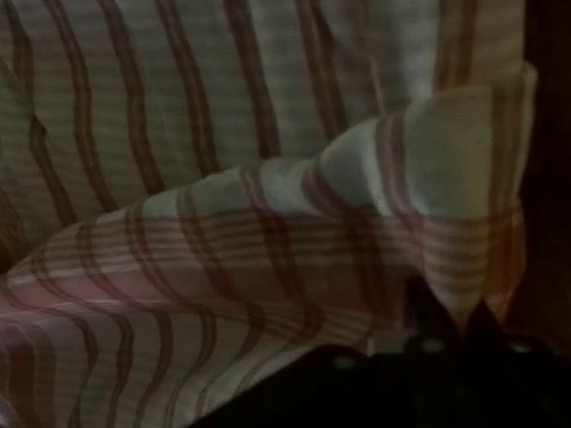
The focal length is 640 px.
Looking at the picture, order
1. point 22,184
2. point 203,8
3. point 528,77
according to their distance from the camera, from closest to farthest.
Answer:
point 528,77, point 203,8, point 22,184

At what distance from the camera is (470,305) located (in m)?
0.15

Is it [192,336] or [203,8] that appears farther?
[192,336]

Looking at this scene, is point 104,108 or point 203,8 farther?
point 104,108

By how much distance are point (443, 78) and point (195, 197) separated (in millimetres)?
105

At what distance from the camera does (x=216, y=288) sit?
236mm

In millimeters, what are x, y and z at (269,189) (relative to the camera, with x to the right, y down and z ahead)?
(-5, -8, 207)

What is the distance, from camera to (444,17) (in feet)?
0.48

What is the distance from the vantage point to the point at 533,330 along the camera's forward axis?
194 mm

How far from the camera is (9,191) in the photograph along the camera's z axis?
11.80 inches

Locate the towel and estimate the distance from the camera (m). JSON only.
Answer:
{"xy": [179, 112], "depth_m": 0.230}

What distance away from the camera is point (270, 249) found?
21.3 centimetres

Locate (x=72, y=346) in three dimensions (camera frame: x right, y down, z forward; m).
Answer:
(-0.107, 0.067, 0.324)

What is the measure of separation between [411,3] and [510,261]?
2.65 inches

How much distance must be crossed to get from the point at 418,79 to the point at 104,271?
6.33 inches

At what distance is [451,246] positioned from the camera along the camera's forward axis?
0.503 ft

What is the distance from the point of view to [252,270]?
0.721ft

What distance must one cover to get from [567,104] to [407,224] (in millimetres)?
52
